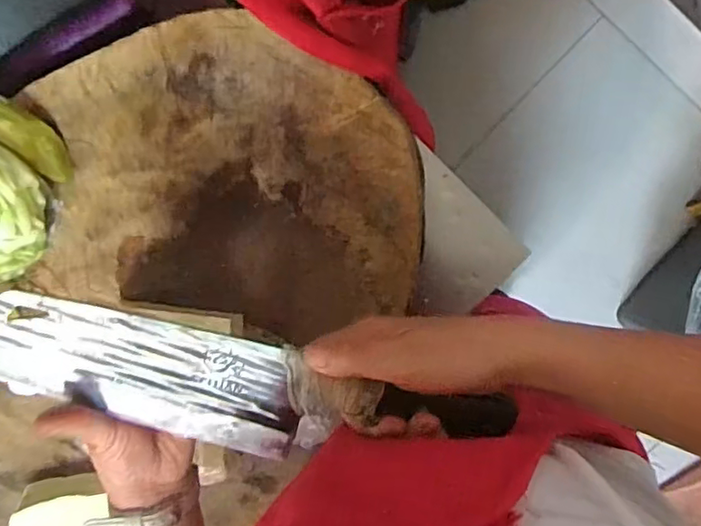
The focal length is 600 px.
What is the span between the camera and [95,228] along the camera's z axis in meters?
0.552

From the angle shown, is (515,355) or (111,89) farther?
(111,89)

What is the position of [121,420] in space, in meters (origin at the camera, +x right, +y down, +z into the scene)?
(-0.135, 0.093, 0.357)

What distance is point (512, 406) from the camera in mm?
361

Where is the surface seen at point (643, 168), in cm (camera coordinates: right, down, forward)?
(64.0, -20.7, 130.9)

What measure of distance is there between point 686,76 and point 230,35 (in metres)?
1.122

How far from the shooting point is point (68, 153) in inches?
21.23

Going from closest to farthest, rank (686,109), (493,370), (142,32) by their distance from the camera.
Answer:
1. (493,370)
2. (142,32)
3. (686,109)

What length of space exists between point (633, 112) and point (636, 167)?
0.383 feet

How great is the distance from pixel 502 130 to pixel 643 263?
44.3 centimetres

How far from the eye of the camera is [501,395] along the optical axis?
1.193 ft

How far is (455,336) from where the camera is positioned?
1.137 ft

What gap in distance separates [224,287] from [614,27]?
1.123 meters

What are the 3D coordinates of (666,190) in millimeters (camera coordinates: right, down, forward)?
(707, -161, 1337)

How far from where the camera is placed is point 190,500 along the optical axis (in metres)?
0.408

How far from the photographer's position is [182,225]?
1.803 ft

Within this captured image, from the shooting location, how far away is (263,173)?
53.8cm

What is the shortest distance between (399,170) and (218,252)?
0.587 feet

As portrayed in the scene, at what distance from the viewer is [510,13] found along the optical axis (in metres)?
1.320

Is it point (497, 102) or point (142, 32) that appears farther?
point (497, 102)

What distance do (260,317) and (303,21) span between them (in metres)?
0.256

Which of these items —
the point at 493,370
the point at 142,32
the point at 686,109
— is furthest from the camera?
the point at 686,109
